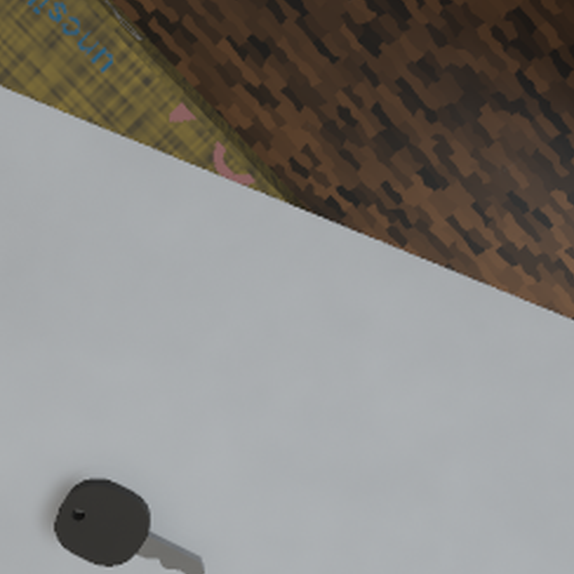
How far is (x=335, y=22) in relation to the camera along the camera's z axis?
89.4 cm

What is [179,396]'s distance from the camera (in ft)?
0.767

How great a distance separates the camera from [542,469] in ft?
0.824

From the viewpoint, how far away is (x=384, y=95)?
927mm

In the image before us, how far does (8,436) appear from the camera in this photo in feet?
0.769

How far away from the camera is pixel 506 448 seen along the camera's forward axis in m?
0.248
